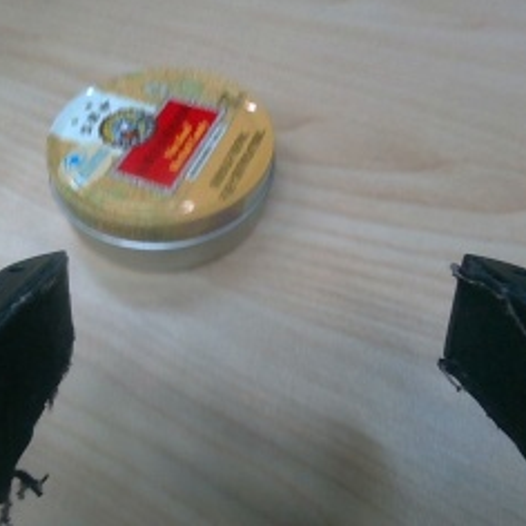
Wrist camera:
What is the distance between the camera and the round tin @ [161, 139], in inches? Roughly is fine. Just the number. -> 6
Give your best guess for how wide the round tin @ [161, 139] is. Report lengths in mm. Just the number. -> 66
